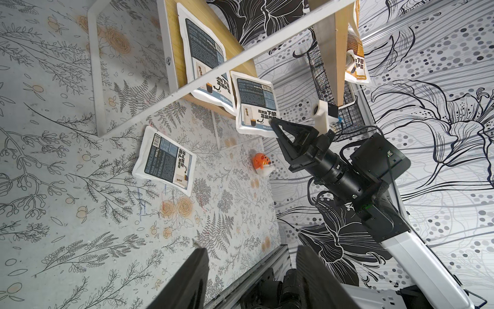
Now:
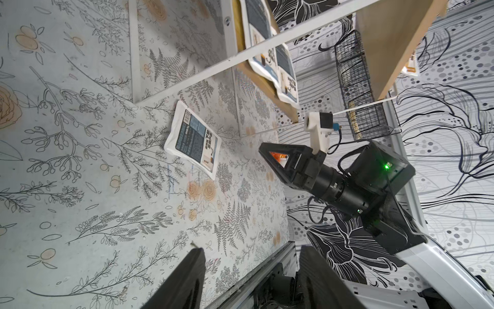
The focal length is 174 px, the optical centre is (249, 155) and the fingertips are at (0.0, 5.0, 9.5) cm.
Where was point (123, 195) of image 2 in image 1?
[91, 224]
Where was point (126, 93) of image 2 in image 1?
[90, 128]
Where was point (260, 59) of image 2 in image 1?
[206, 88]
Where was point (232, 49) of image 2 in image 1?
[173, 86]
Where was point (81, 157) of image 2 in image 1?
[45, 194]
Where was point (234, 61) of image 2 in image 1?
[177, 95]
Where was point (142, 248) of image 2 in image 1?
[113, 271]
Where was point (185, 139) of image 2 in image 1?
[155, 162]
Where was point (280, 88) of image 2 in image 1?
[234, 111]
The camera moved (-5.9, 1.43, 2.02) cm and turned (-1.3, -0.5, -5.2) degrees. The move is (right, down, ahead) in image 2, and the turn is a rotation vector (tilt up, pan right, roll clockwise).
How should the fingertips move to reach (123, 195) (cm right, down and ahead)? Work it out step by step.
In image 1: (91, 224)
Lens distortion: small
Corrected for the turn = (91, 224) rotated by (1.3, 0.5, 5.2) degrees = (90, 205)
Parallax in x = 90 − 123 = -33 px
Pixels from centre = 90 − 249 = -159 px
Depth = (focal length × move right − pixels from centre × move ahead) / parallax = (174 × (-5.9) − (-159) × 2.02) / (-33) = (-1026.6 − (-321.18)) / (-33) = -705.42 / (-33) = 21.4 cm
Right of the camera ≈ -15.5 cm
Down from the camera ≈ 4.7 cm
Offset = (right, down, depth) − fingertips = (-15.5, 4.7, 21.4) − (0.0, 5.0, 9.5) = (-15.5, -0.3, 11.9) cm
Between the fingers? no
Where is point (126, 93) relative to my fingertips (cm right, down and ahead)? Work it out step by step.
In image 1: (90, 128)
Lens distortion: small
Corrected for the turn = (90, 128) rotated by (1.3, 0.5, 5.2) degrees = (95, 110)
Parallax in x = 95 − 126 = -31 px
Pixels from centre = 95 − 249 = -154 px
Depth = (focal length × move right − pixels from centre × move ahead) / parallax = (174 × (-5.9) − (-154) × 2.02) / (-31) = (-1026.6 − (-311.08)) / (-31) = -715.52 / (-31) = 23.1 cm
Right of the camera ≈ -16.4 cm
Down from the camera ≈ -7.7 cm
Offset = (right, down, depth) − fingertips = (-16.4, -7.7, 23.1) − (0.0, 5.0, 9.5) = (-16.4, -12.7, 13.6) cm
Between the fingers? no
